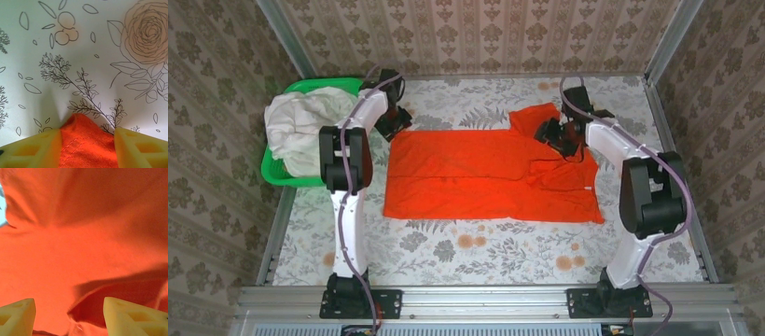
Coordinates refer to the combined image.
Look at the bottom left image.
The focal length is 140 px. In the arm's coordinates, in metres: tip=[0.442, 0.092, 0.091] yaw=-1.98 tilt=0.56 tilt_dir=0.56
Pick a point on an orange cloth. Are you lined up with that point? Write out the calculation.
Orange cloth: at (60, 256)
Going straight down, the gripper lands at: (97, 275)
Error right in the picture ≈ -0.048 m
Error up in the picture ≈ 0.020 m
Picture right, in the arm's axes = (cos(yaw), sin(yaw)) = (cos(-1.98), sin(-1.98)) = (-0.398, -0.917)
Picture up, in the arm's axes = (-sin(yaw), cos(yaw)) = (0.917, -0.398)
Move = error right * picture right + error up * picture up = -0.048 * (-0.398, -0.917) + 0.020 * (0.917, -0.398) = (0.037, 0.036) m
New position = tip + move = (0.442, 0.092) + (0.037, 0.036) = (0.479, 0.128) m
Length of the move = sqrt(0.037^2 + 0.036^2) = 0.052 m
Lined up (within 0.02 m)? 0.052 >= 0.02, so no
